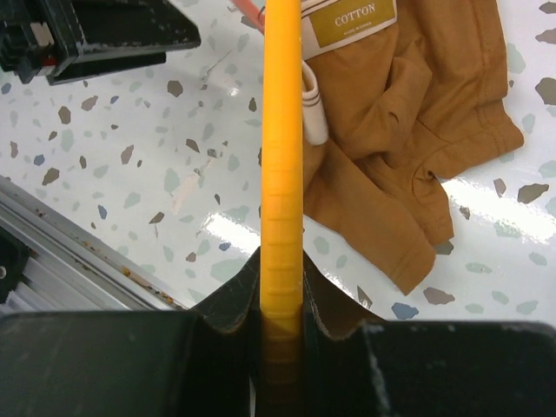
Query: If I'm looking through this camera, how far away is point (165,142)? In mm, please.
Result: 321 mm
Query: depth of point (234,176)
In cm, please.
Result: 29.9 cm
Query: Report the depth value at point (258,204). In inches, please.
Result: 11.5 in
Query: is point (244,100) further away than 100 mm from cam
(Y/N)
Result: Y
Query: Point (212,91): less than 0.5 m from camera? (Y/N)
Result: Y
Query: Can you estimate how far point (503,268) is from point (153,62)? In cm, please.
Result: 28.8 cm
